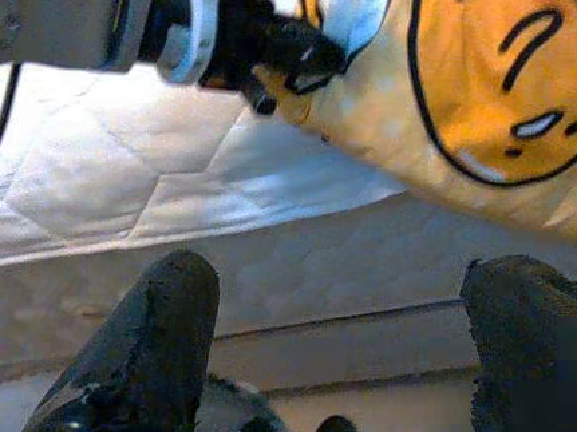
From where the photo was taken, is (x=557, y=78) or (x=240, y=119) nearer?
(x=557, y=78)

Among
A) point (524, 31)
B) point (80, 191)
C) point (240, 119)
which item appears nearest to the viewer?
point (524, 31)

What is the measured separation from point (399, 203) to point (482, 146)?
8.6 cm

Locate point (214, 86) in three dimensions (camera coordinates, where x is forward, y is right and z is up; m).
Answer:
(0.312, -0.042, 0.074)

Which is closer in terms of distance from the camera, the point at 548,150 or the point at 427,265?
the point at 548,150

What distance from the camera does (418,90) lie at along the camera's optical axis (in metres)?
0.320

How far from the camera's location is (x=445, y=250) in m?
0.455

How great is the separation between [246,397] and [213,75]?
0.326 metres

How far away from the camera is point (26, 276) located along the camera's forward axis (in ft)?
1.808

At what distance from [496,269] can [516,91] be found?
245 millimetres

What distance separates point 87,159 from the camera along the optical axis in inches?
16.92

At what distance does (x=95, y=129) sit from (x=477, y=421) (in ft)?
1.264

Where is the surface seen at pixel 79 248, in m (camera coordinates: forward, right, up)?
(0.493, -0.189, -0.029)

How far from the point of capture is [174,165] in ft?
1.358

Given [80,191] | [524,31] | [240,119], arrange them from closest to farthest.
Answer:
[524,31] < [240,119] < [80,191]

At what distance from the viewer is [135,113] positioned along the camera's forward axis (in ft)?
1.325

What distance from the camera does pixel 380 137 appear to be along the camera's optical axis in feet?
1.107

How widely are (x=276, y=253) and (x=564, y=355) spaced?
40.7 cm

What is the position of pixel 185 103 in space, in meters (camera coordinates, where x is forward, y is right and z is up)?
(0.387, -0.073, 0.079)

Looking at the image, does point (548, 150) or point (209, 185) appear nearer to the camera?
point (548, 150)

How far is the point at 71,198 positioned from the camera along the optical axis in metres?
0.452

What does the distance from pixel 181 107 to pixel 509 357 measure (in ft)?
1.118

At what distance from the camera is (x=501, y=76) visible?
0.304m
